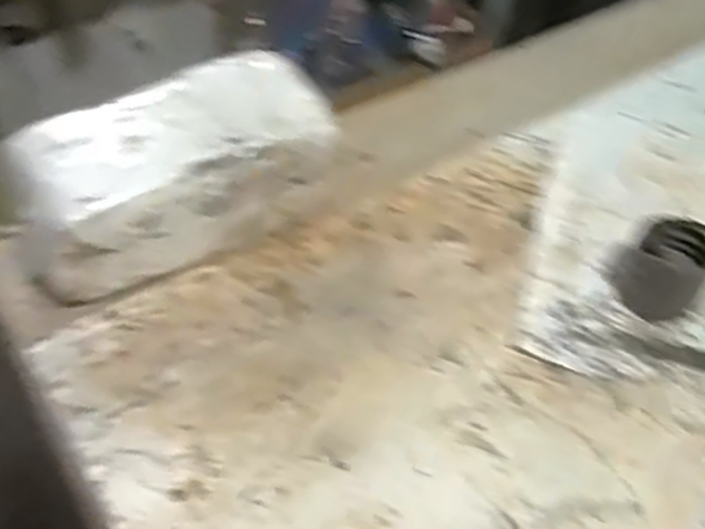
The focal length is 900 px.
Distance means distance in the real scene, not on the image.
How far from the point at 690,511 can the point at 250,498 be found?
0.948 ft

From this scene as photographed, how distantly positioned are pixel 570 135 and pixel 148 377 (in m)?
0.481

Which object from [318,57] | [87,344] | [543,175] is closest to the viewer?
[87,344]

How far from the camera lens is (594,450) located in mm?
627

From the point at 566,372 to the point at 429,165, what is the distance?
25.9 cm

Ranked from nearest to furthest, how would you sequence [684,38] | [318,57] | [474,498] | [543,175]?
[474,498], [543,175], [684,38], [318,57]

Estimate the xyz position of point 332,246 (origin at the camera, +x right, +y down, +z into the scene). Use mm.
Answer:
(-17, -15, 748)

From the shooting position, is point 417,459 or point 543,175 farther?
point 543,175

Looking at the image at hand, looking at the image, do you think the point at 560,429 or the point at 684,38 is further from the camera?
the point at 684,38

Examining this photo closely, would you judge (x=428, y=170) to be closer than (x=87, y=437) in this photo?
No

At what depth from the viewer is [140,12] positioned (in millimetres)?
1662

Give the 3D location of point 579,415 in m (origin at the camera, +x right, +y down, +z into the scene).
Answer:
(0.161, 0.107, 0.640)

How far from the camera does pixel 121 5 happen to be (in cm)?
163.5

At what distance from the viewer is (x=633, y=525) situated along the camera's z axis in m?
0.591

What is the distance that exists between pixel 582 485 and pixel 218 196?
1.127 ft

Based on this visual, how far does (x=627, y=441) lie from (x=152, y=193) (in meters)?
0.382

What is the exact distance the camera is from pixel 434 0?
175.1 cm

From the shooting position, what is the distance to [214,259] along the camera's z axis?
2.405 feet

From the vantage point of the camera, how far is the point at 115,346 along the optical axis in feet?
2.188

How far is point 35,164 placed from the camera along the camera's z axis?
65.8 centimetres

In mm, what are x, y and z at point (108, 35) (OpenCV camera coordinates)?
(-447, -419, 1644)

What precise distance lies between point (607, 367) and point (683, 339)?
68mm

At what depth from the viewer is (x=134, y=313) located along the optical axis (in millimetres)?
695
